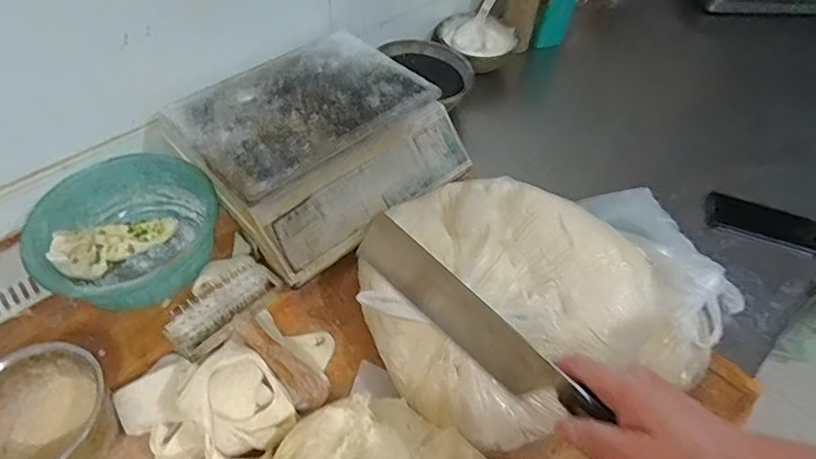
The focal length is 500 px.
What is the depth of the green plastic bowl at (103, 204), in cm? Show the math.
Opposite edges: (21, 233), (214, 233)
True span ~ 24.2 cm
Span in pixels = 214 - 21 = 193 px
Depth = focal length * true span / span in pixels = 500 * 24.2 / 193 = 62.7 cm
